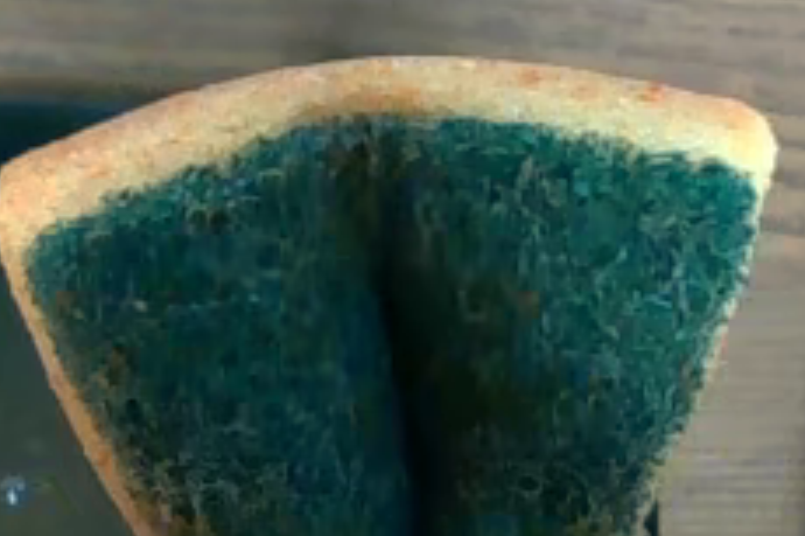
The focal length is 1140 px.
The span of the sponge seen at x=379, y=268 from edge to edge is 5 centimeters.
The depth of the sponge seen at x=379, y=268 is 8 centimeters.
